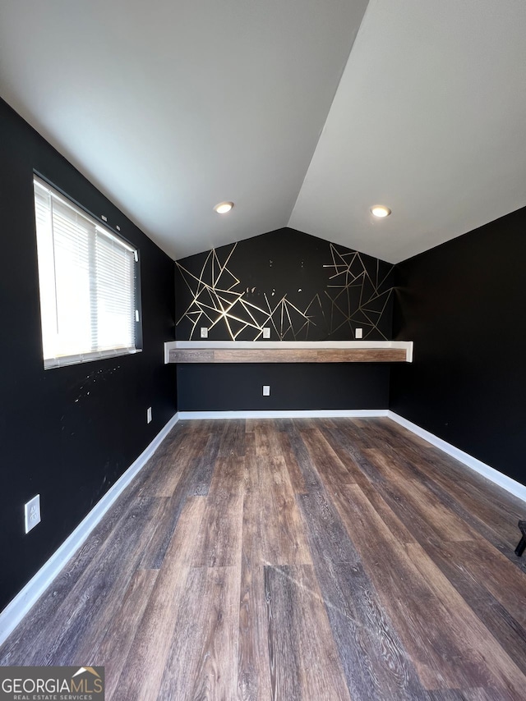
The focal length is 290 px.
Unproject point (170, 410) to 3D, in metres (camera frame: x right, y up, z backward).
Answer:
(-1.08, -0.71, -3.45)

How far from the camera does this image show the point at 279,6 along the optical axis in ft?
3.50

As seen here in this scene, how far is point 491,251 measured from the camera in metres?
2.36

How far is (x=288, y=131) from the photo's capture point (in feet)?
5.89

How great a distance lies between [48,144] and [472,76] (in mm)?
1935

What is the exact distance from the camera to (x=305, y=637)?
1103mm

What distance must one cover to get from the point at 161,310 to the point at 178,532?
2175mm

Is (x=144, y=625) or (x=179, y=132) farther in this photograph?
(x=179, y=132)

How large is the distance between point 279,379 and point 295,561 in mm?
2453

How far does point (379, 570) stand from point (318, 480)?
2.84ft

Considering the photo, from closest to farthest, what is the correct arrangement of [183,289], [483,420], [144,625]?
[144,625], [483,420], [183,289]

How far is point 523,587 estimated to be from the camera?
133 centimetres

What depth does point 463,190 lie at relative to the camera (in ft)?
6.86

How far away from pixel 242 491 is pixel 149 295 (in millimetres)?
1909

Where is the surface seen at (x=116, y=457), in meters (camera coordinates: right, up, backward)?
(-1.02, -0.75, -2.05)

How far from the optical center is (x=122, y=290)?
2.29m

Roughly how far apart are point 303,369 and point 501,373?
6.73 feet

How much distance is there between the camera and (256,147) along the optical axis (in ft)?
6.12

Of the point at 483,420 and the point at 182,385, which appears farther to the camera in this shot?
the point at 182,385

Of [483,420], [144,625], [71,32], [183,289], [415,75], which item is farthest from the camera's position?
[183,289]

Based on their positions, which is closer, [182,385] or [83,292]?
[83,292]

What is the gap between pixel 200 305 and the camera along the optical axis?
3.70 meters

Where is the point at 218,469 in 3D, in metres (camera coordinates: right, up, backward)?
(-0.37, -0.99, -2.44)
